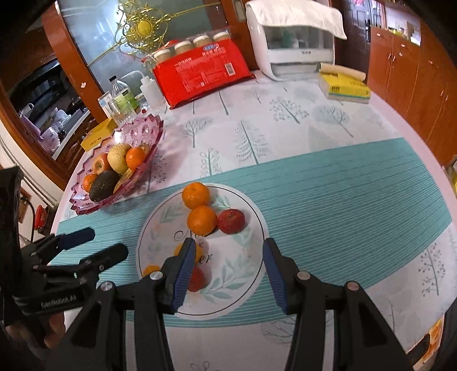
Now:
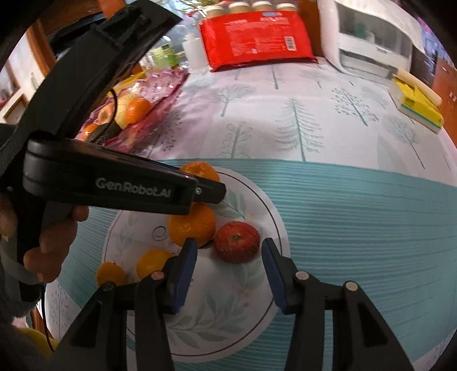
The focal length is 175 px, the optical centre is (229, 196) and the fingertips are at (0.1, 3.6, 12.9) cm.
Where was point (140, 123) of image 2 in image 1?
[141, 166]
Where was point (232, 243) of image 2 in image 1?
[229, 219]
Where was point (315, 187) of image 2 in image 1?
[271, 176]
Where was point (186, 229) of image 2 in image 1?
[200, 221]
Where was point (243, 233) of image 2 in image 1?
[234, 212]
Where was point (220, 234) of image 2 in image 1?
[220, 218]
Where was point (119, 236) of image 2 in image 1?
[147, 248]
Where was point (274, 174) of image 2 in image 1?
[242, 177]
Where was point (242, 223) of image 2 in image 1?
[231, 209]
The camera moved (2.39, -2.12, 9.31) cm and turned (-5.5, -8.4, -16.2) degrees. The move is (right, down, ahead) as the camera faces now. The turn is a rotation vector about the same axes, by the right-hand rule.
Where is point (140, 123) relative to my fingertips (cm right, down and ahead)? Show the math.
In image 1: (141, 166)
Lens distortion: too large to triangulate
Depth by eye ≈ 16.6 cm
Right of the camera ≈ -9.9 cm
Down from the camera ≈ -8.2 cm
Offset = (right, down, depth) − fingertips = (-9.9, -8.2, 16.6) − (0.1, 3.6, 12.9) = (-10.0, -11.8, 3.7) cm
Between the fingers? no
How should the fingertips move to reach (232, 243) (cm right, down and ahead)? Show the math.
In image 1: (229, 219)
Lens distortion: small
With the camera's turn undone = (229, 219) rotated by (5.5, 8.4, 16.2) degrees = (250, 205)
Disparity in y = 205 − 243 = -38 px
Pixels from centre = 205 − 196 = 9 px
Depth = (focal length × move down − pixels from centre × move ahead) / disparity = (175 × (-2.12) − 9 × 9.31) / (-38) = (-371 − 83.79) / (-38) = -454.79 / (-38) = 12.0 cm
Right of the camera = (x − centre x) × depth / focal length = (232 − 229) × 12.0 / 175 = 0.2 cm
Down from the camera = (y − centre y) × depth / focal length = (243 − 196) × 12.0 / 175 = 3.2 cm
Offset = (right, down, depth) − fingertips = (0.2, 3.2, 12.0) − (0.1, 3.6, 12.9) = (0.1, -0.4, -0.9) cm
Between the fingers? yes
